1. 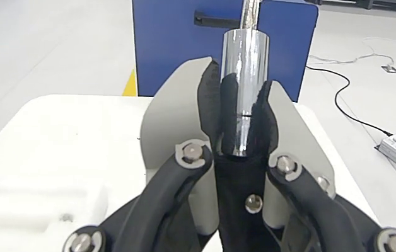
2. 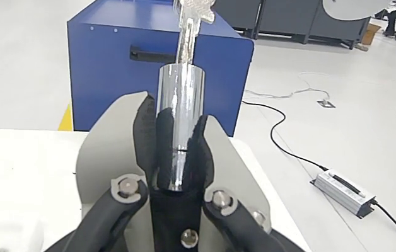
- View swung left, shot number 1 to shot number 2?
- No.
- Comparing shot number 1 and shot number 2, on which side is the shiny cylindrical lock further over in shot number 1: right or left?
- Right.
